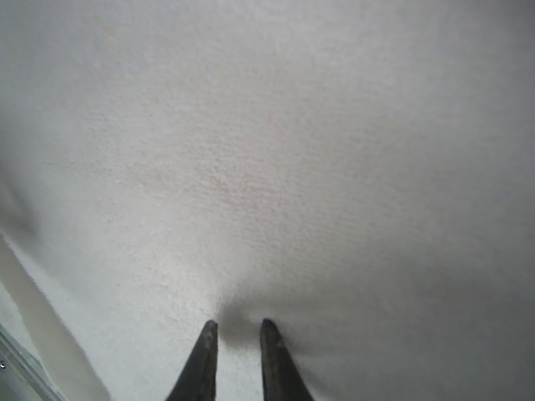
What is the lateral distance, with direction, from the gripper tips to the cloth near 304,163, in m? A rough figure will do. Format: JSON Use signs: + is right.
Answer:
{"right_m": 0.02}
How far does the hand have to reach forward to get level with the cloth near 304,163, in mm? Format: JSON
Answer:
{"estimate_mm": 6}
